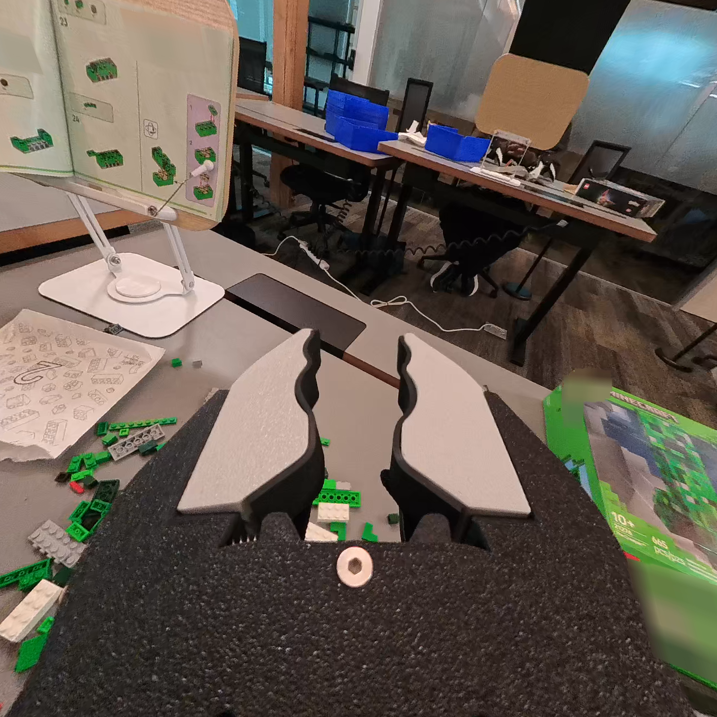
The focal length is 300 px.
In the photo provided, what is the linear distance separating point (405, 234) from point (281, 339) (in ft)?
9.431

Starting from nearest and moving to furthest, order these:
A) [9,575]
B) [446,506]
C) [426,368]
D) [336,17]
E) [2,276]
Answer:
1. [446,506]
2. [426,368]
3. [9,575]
4. [2,276]
5. [336,17]

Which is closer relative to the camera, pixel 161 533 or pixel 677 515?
pixel 161 533

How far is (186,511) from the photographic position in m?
0.061

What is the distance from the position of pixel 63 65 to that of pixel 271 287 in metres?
0.354

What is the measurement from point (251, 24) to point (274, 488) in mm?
4648

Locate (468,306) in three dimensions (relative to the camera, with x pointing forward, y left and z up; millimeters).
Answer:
(2215, -801, 384)

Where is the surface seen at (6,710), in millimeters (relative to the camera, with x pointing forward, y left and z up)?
(193, 226, -225)

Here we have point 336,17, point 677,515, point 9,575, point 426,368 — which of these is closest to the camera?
point 426,368

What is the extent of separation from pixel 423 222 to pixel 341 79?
1.722 m

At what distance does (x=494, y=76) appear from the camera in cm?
113.5

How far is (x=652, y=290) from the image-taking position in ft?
10.393

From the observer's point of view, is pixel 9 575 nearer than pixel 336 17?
Yes

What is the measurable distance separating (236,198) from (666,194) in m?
3.695

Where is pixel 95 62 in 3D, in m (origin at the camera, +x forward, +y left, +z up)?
(0.320, 0.281, 0.316)

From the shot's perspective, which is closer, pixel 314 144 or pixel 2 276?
pixel 2 276

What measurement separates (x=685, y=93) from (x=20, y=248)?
410.4 cm

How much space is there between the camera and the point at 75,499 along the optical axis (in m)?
0.281

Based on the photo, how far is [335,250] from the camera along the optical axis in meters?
2.316

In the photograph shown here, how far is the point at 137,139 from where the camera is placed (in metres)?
0.347

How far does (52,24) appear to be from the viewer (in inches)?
12.34

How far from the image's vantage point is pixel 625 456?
36.1 cm

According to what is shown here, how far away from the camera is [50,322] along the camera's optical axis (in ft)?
1.323
